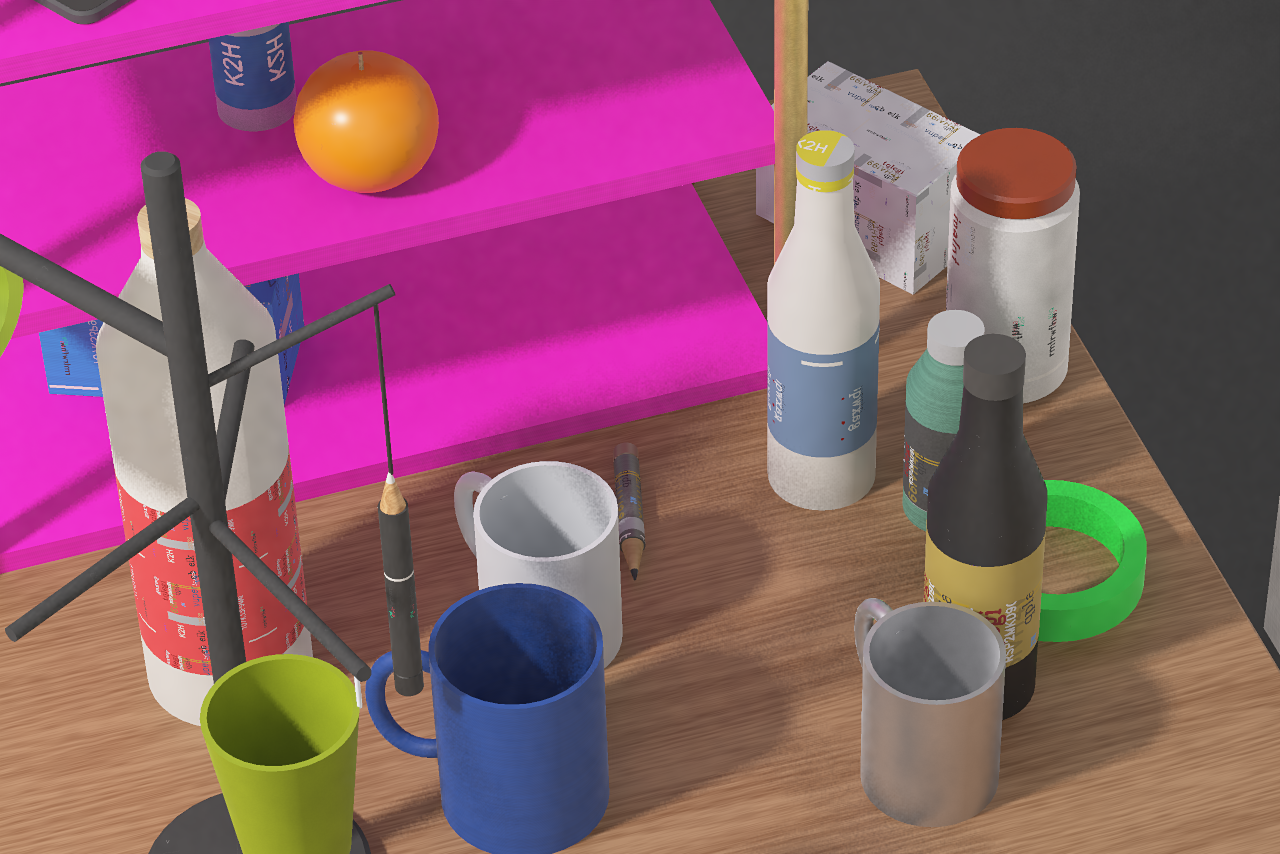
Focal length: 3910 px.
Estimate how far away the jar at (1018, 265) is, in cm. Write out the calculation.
Real size ~ 6.9 cm
Edge pixels: (948, 260), (1074, 269)
Apparent size = sqrt((1074 - 948)**2 + (269 - 260)**2) = 126 px
Distance = focal length * real size / apparent size = 3910 * 6.9 / 126 = 214.1 cm
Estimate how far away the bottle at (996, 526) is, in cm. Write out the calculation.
Real size ~ 5.9 cm
Edge pixels: (927, 522), (1045, 530)
Apparent size = sqrt((1045 - 927)**2 + (530 - 522)**2) = 118 px
Distance = focal length * real size / apparent size = 3910 * 5.9 / 118 = 195.5 cm
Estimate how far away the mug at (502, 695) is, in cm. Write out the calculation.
Real size ~ 13.6 cm
Edge pixels: (443, 613), (596, 825)
Apparent size = sqrt((596 - 443)**2 + (825 - 613)**2) = 261 px
Distance = focal length * real size / apparent size = 3910 * 13.6 / 261 = 203.7 cm
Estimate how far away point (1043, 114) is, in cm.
338.0
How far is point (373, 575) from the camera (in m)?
2.122
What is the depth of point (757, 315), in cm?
225.0
